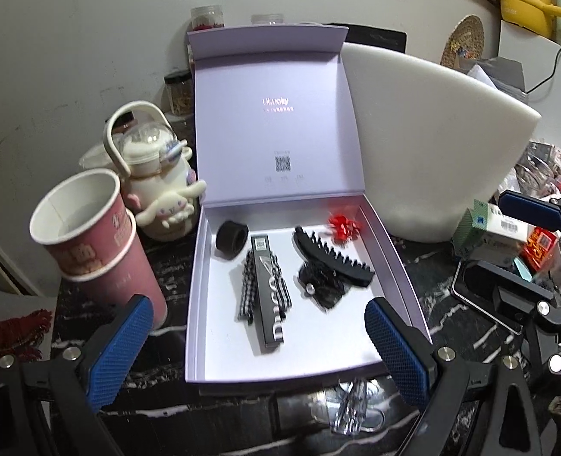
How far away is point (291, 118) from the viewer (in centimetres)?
33.7

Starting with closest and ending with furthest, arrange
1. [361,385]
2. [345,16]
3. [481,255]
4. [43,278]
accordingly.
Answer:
[361,385]
[481,255]
[345,16]
[43,278]

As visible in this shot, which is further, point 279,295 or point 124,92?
point 124,92

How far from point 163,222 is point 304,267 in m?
0.18

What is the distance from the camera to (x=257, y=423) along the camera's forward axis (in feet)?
0.66

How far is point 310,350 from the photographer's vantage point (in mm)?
257

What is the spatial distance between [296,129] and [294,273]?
18.8 centimetres

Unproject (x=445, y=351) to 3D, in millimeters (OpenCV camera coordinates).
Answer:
(56, 41, 69)

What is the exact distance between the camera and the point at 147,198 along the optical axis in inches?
11.41

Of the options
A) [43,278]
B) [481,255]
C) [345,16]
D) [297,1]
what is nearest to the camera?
[481,255]

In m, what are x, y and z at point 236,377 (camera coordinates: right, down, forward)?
(-0.042, 0.151, 0.234)

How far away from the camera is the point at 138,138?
27.0 centimetres

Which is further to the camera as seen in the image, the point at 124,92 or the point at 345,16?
the point at 345,16

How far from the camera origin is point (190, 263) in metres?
0.34

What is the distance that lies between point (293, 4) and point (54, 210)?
55.1 centimetres

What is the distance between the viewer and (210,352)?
25.1 centimetres

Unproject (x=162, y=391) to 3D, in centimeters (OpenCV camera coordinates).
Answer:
(-11.8, 17.3, 21.7)

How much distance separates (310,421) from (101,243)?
240 millimetres

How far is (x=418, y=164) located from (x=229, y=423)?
1.207 ft

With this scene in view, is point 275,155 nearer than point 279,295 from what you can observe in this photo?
No

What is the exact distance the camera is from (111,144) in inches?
9.58

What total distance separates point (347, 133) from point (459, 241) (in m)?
0.23

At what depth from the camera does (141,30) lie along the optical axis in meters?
0.34
